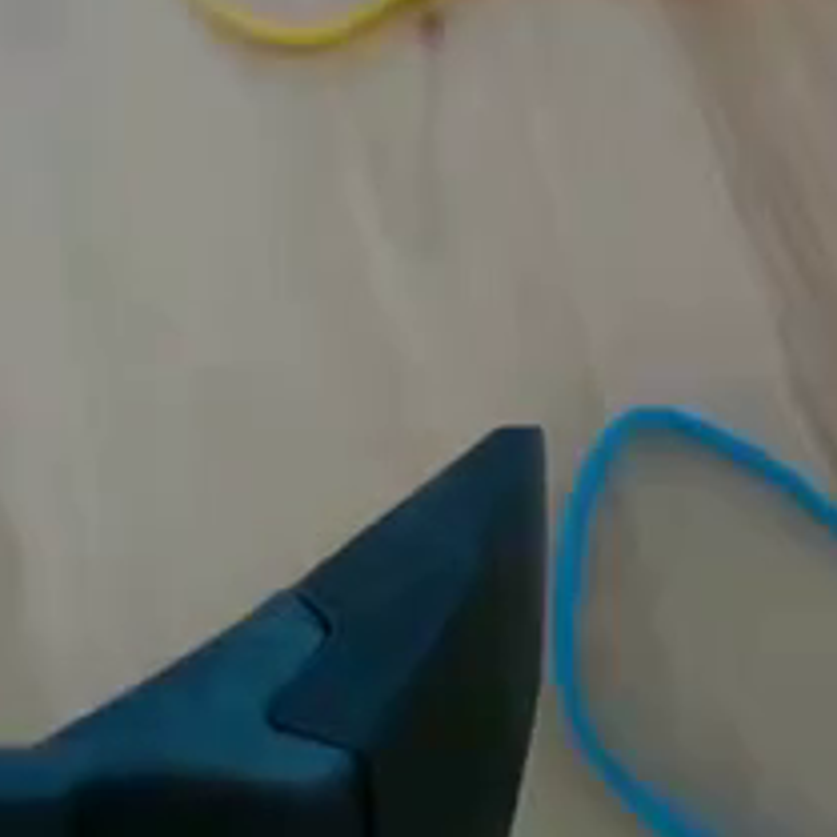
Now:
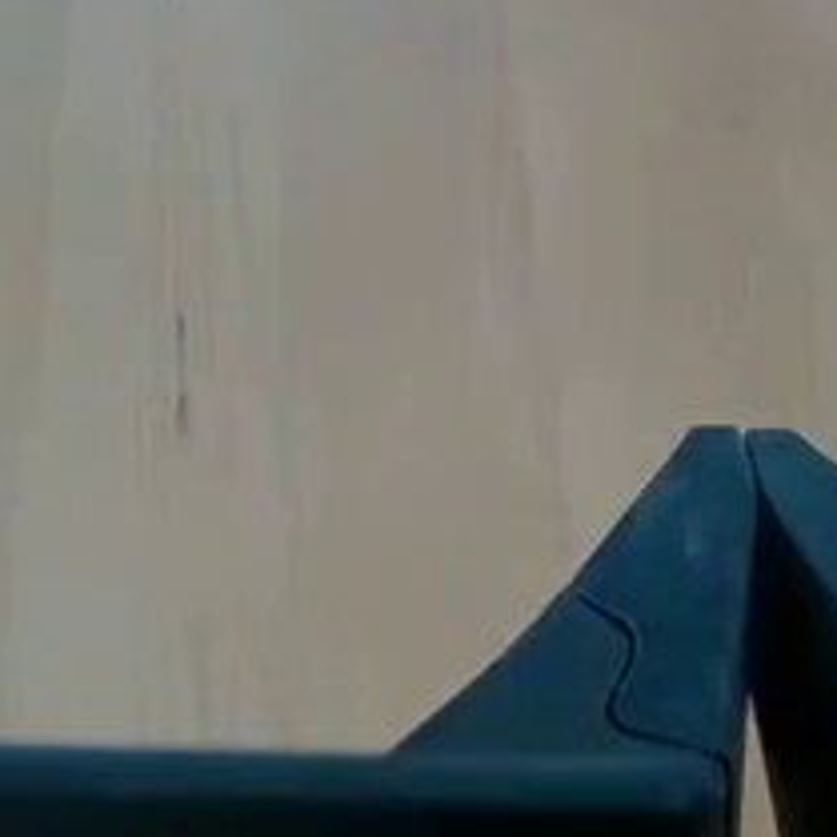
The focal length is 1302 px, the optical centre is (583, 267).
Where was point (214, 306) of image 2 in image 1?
out of view
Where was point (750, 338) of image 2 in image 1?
out of view
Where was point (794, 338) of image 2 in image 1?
out of view
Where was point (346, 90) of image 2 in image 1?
out of view
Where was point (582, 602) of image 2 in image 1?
on the gripper
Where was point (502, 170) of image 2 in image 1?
out of view
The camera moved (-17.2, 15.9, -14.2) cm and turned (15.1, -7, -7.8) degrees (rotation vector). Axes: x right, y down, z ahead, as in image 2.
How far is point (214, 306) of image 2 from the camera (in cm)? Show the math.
In image 1: out of view, so can't triangulate
Depth by eye ~ 23.7 cm
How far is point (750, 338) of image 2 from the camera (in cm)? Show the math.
In image 1: out of view, so can't triangulate
Depth by eye ~ 22.8 cm
